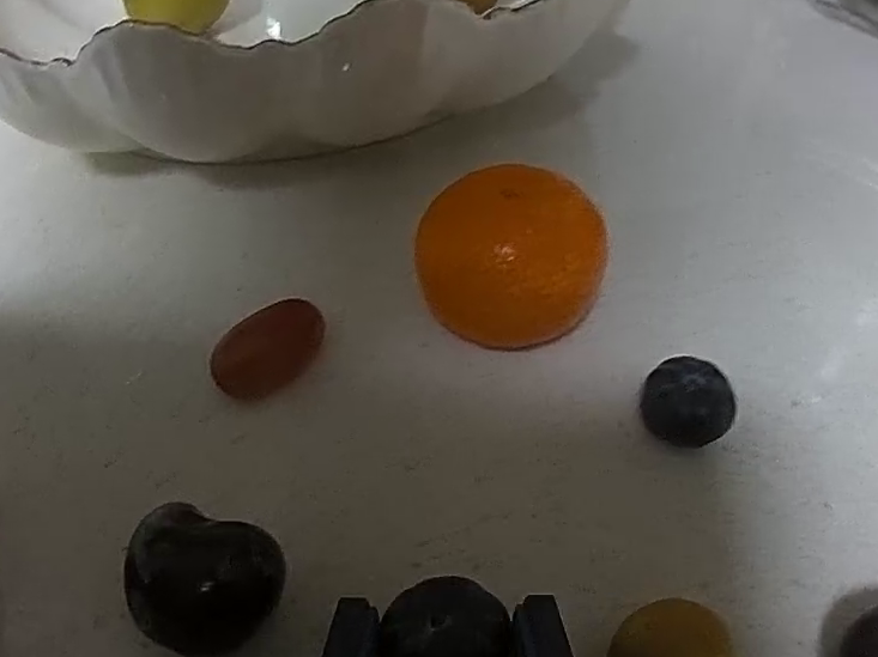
[INFO] deeper object, the scalloped white bowl vs the round dark fruit at (204, 582): the scalloped white bowl
[INFO] the orange round fruit at (509, 247) - width: 0.044m
